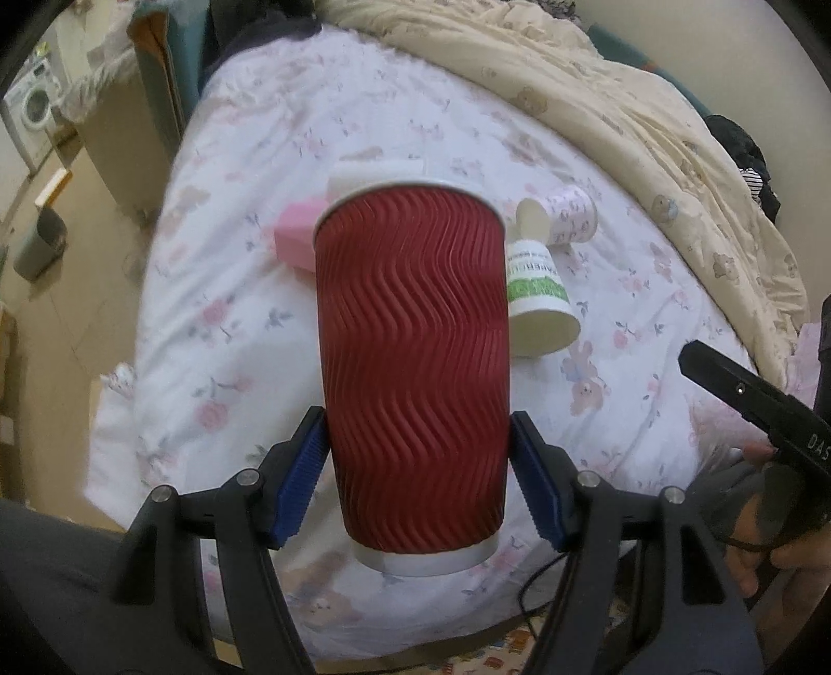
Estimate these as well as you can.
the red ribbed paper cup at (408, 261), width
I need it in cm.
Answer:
6.1cm.
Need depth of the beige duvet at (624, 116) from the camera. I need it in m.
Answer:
0.450m.
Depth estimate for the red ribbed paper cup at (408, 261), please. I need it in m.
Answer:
0.091m.
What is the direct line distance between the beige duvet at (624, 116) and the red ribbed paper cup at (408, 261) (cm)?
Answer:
71.8cm.
